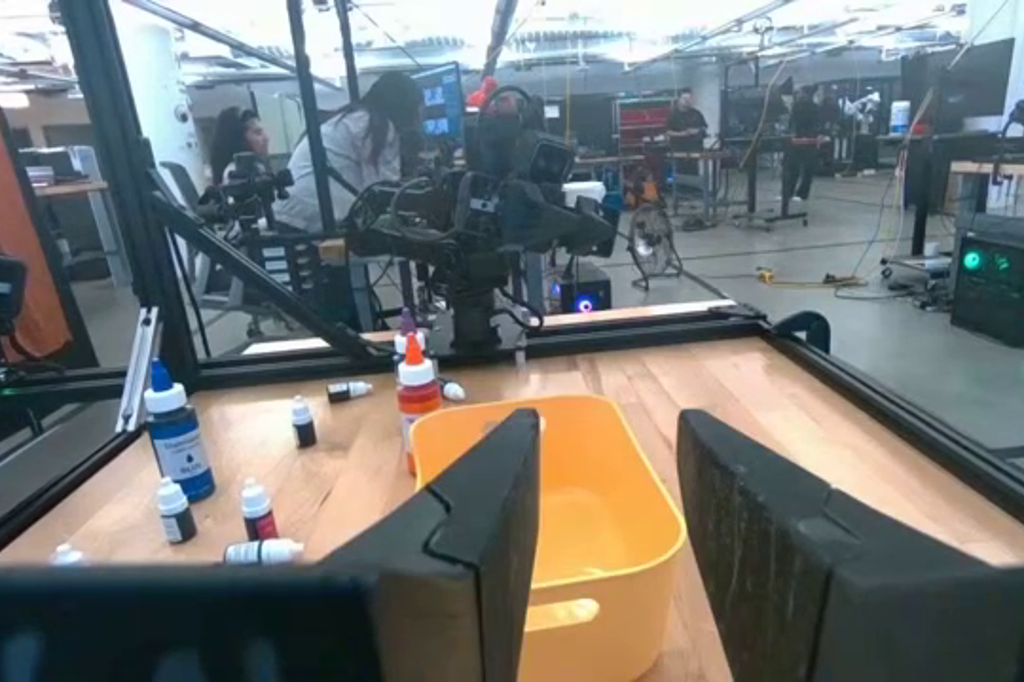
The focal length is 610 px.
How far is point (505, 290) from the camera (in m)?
0.759
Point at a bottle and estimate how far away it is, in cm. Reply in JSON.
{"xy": [175, 436], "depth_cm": 46.9}
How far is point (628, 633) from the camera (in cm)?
25.5
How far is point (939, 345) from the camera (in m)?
3.144
